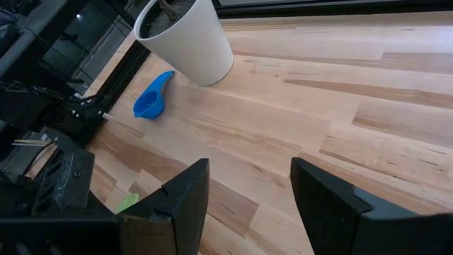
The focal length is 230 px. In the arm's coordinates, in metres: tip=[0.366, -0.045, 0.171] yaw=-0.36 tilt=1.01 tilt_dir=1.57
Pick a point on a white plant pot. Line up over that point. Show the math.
White plant pot: at (191, 45)
Spot straight below the gripper: (324, 225)
Offset right in the picture ≈ -0.121 m
Offset up in the picture ≈ 0.244 m
Picture right, in the arm's axes = (cos(yaw), sin(yaw)) = (cos(-0.36), sin(-0.36)) = (0.936, -0.352)
Picture up, in the arm's axes = (-sin(yaw), cos(yaw)) = (0.352, 0.936)
Move = offset right × picture right + offset up × picture up = -0.121 × (0.936, -0.352) + 0.244 × (0.352, 0.936) = (-0.027, 0.271) m
Goal = tip + move = (0.366, -0.045) + (-0.027, 0.271) = (0.339, 0.226) m
Length of the move = √((-0.027)² + 0.271²) = 0.272 m
Already lined up (within 0.02 m)? 0.272 ≥ 0.02, so no
